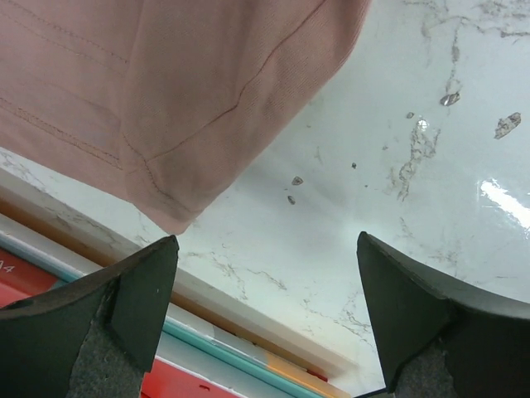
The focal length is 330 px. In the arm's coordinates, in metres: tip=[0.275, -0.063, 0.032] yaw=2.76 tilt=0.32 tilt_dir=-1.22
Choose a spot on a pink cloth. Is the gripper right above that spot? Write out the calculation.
Pink cloth: at (150, 99)
Going straight down, the gripper lands at: (276, 209)
Error right in the image ≈ -0.050 m
Error up in the image ≈ 0.058 m
Image right, in the arm's axes = (cos(yaw), sin(yaw)) = (cos(2.76), sin(2.76)) = (-0.928, 0.372)
Image up, in the arm's axes = (-sin(yaw), cos(yaw)) = (-0.372, -0.928)
Move = error right × image right + error up × image up = -0.050 × (-0.928, 0.372) + 0.058 × (-0.372, -0.928) = (0.025, -0.072) m
New position = tip + move = (0.275, -0.063) + (0.025, -0.072) = (0.300, -0.135) m
Distance to move = √(0.025² + (-0.072)²) = 0.076 m
Lined up (within 0.02 m)? 0.076 ≥ 0.02, so no
